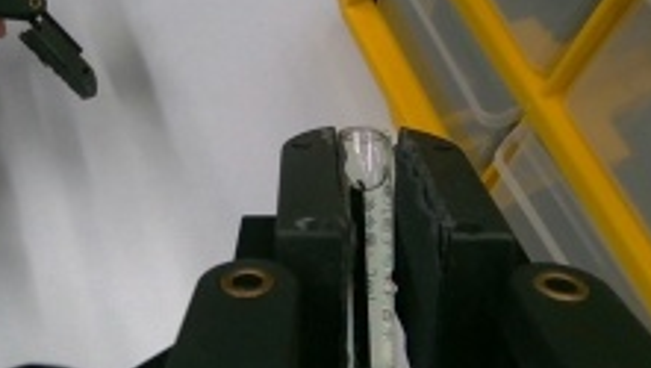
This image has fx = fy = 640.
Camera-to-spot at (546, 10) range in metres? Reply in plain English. It's about 0.20m away.
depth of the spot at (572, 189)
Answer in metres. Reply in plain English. The spot at (572, 189) sits about 0.21m away.
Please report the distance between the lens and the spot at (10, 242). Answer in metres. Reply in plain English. About 0.31m from the camera.
